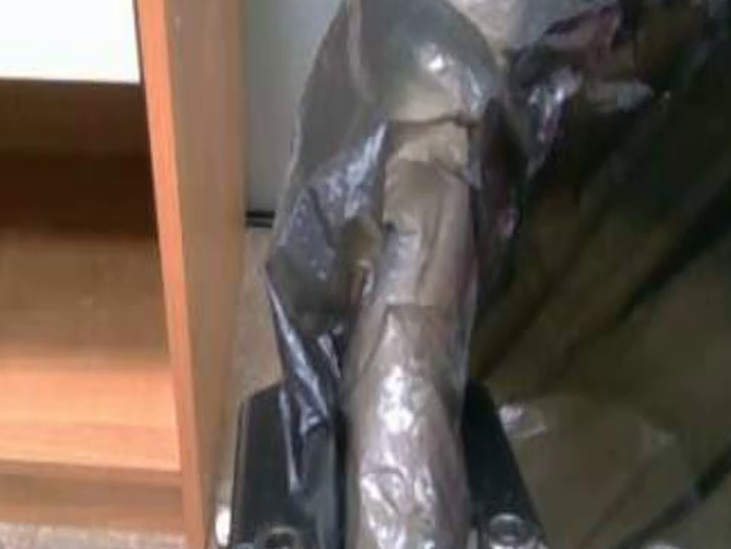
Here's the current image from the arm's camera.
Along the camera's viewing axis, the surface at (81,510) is 19.4 in out.
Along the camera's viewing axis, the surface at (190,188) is 14.4 in out.
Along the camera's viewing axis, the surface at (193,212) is 14.8 in out.
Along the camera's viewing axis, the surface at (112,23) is 11.3 in out.
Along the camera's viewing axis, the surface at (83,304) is 21.8 in out.
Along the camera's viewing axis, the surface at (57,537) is 19.4 in out.
